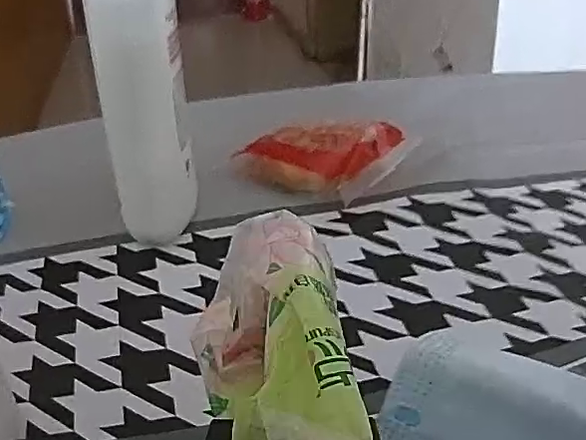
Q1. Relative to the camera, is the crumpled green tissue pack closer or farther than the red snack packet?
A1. closer

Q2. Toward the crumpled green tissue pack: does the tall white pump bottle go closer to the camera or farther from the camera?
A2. closer

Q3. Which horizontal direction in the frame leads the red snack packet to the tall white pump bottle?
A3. left

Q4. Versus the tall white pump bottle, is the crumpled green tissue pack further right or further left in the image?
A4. right

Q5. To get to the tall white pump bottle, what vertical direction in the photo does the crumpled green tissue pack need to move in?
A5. up

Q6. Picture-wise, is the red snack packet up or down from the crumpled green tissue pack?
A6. up

